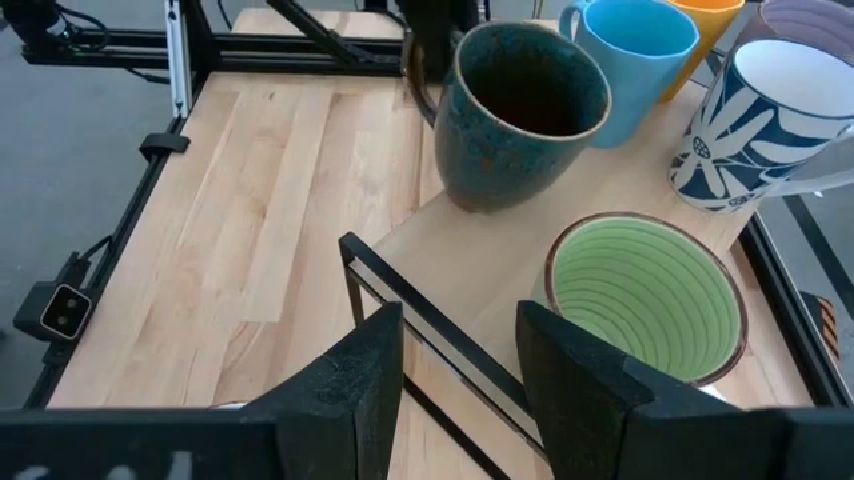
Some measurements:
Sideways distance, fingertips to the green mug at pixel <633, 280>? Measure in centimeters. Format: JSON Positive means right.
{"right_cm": 10.2}

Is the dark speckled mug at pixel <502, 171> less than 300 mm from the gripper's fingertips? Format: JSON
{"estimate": true}

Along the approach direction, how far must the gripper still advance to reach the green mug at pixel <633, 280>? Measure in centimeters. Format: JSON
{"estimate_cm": 11.3}

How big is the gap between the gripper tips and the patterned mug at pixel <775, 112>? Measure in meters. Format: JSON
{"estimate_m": 0.280}

